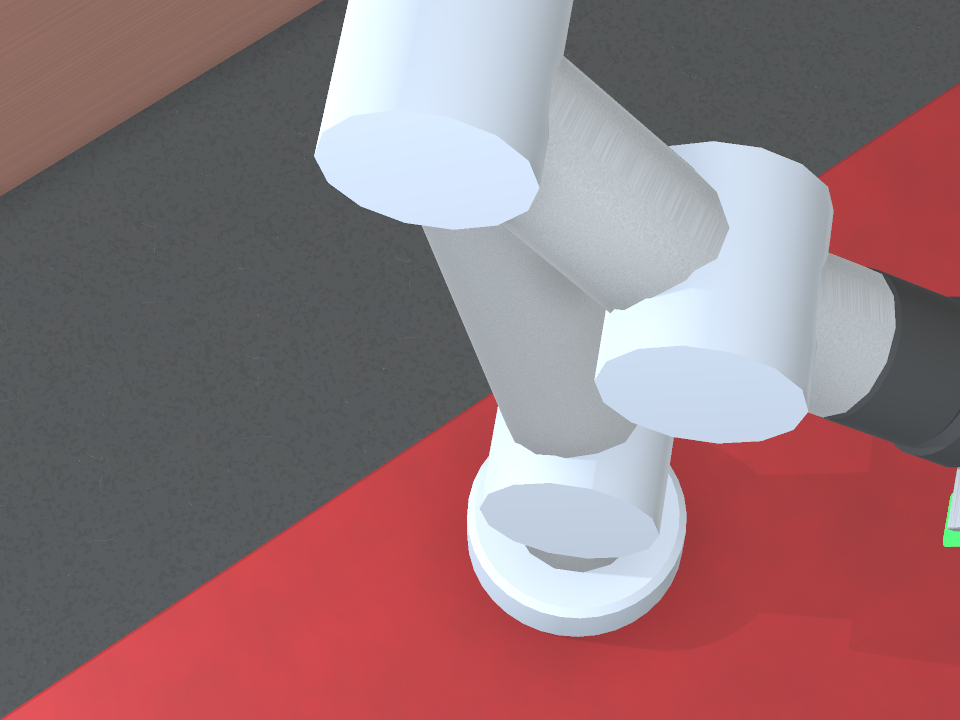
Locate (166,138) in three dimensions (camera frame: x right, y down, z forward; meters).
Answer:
(-0.302, -0.213, 2.706)

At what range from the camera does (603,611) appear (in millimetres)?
1458

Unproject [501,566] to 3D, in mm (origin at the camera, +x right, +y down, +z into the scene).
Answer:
(11, 108, 1466)

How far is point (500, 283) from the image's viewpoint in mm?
1191

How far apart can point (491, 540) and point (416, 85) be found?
0.463 m

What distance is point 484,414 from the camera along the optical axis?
60.76 inches

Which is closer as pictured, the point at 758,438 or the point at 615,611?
the point at 758,438

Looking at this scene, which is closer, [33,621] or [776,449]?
[776,449]

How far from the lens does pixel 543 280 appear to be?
1.198m

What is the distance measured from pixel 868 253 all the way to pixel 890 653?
0.786 ft

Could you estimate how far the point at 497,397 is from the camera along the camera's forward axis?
51.65 inches

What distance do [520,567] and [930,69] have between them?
1.399 meters

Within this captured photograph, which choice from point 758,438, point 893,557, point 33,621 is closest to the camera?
point 758,438

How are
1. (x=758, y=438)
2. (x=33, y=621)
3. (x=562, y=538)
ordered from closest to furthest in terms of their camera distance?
(x=758, y=438)
(x=562, y=538)
(x=33, y=621)

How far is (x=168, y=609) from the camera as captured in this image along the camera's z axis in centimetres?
149.3

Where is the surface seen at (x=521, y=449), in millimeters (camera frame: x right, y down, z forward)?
(20, 43, 1349)

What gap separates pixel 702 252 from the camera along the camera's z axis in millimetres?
1131

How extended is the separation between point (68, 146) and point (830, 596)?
4.461ft

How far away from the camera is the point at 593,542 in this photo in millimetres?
1389

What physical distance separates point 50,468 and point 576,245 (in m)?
1.501

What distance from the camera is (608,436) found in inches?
52.50

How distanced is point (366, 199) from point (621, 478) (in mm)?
279

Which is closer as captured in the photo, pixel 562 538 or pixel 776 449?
pixel 562 538
